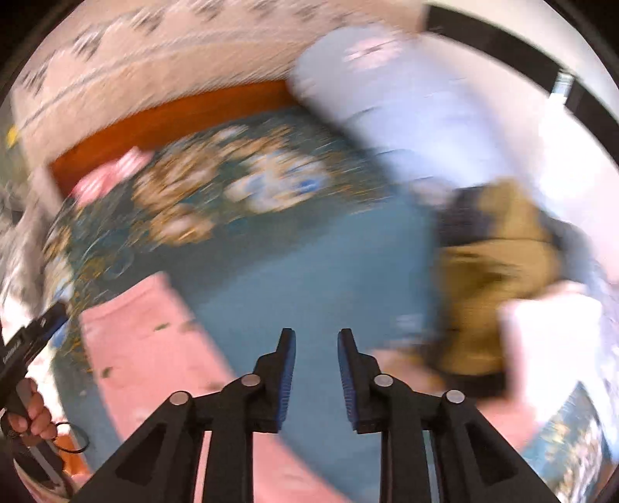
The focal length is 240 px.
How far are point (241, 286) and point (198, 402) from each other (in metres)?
0.26

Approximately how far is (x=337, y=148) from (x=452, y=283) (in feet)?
1.54

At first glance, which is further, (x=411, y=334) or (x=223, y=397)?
(x=411, y=334)

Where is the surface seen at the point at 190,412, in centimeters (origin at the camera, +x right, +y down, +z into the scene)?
(-4.1, 4.6, 6.1)

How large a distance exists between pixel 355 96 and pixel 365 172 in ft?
0.73

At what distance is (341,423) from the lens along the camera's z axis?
233 millimetres

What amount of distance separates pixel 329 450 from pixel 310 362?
11.1 centimetres

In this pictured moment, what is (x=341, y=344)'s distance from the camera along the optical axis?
103 mm

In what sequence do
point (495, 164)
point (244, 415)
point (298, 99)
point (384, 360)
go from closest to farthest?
point (244, 415) → point (384, 360) → point (495, 164) → point (298, 99)

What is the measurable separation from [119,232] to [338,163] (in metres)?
0.50

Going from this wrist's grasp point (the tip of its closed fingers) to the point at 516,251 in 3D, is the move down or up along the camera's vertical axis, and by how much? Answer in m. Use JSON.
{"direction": "up", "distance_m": 0.062}

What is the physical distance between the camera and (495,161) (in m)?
0.45

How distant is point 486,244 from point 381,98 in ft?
1.50

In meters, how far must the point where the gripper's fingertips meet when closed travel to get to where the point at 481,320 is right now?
0.17

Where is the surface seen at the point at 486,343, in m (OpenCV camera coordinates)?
(0.173, 0.071, 0.185)

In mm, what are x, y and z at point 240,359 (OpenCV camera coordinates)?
(-88, 103, 261)

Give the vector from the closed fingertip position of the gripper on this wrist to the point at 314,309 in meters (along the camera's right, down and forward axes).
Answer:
(0.000, 0.012, 0.183)

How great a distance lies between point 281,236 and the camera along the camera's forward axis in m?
0.38

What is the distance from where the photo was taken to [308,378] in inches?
10.24

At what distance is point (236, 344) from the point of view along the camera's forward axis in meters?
0.27

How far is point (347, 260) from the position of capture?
0.37 metres

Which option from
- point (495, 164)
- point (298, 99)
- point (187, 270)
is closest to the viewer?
point (187, 270)

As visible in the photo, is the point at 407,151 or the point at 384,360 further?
the point at 407,151

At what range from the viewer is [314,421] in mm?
232

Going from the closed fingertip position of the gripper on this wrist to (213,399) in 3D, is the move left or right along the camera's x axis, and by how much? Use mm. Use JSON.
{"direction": "left", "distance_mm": 38}

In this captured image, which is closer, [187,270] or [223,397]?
[223,397]

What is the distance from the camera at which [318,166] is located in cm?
50.7
